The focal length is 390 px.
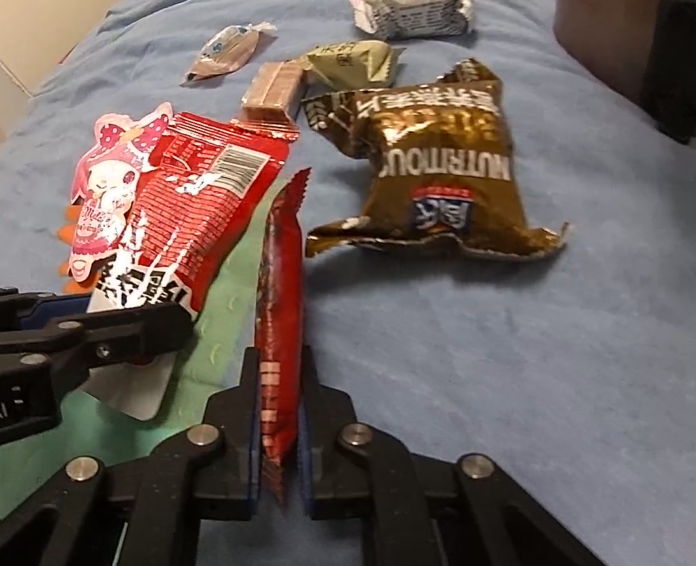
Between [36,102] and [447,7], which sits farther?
[36,102]

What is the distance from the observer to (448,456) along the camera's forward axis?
0.344ft

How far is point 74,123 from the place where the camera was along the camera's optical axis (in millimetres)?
270

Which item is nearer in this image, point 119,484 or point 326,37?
point 119,484

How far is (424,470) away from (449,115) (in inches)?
3.94

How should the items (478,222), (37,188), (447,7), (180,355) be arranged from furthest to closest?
(37,188) > (447,7) > (180,355) > (478,222)

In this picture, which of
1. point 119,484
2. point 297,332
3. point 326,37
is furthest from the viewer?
point 326,37

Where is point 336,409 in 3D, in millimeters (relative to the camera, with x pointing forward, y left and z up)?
(92, 2, -31)

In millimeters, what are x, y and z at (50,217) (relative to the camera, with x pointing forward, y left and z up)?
(215, 208, 44)

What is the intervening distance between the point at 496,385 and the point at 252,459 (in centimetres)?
7.4

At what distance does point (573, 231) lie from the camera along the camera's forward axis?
4.85 inches

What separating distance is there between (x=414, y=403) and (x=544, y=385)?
0.041 metres

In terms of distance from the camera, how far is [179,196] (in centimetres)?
15.5

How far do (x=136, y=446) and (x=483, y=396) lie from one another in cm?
12.7

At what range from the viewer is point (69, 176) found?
226 mm

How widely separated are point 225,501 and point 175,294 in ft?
0.315

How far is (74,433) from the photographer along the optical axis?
0.446 ft

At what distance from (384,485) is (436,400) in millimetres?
50

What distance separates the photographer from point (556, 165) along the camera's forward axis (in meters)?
0.136

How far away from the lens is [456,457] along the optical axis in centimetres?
10.4

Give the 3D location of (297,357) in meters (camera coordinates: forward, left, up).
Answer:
(0.094, 0.012, -0.018)

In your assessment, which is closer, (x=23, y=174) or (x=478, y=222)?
(x=478, y=222)

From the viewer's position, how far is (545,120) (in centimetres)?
14.5
